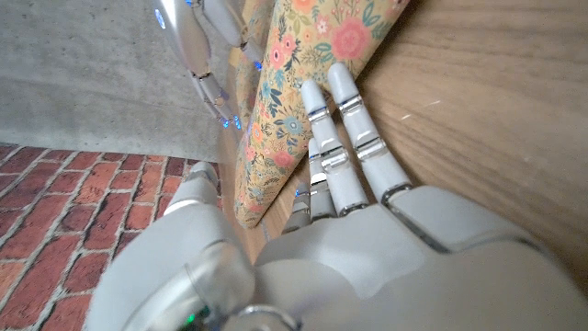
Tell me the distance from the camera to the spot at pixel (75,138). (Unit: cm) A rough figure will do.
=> 78 cm
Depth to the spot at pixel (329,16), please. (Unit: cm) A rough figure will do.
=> 12 cm
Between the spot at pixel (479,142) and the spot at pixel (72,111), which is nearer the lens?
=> The spot at pixel (479,142)
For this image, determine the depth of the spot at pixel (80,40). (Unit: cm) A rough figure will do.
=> 64 cm
